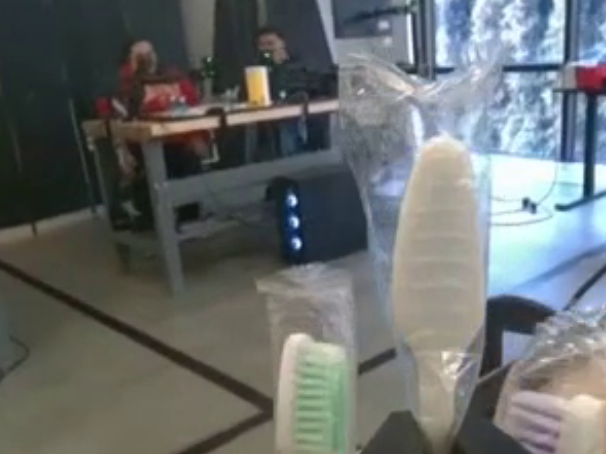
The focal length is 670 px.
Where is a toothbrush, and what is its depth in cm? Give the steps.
Pixel: (315, 407)
Opposite edges: (276, 431), (345, 439)
Apparent size = sqrt((345 - 276)^2 + (439 - 431)^2) = 69 px
Real size ≈ 1.7 cm
Distance = focal length * real size / apparent size = 670 * 1.7 / 69 = 16.5 cm
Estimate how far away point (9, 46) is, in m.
4.259
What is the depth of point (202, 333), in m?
2.966
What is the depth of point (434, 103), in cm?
9.4
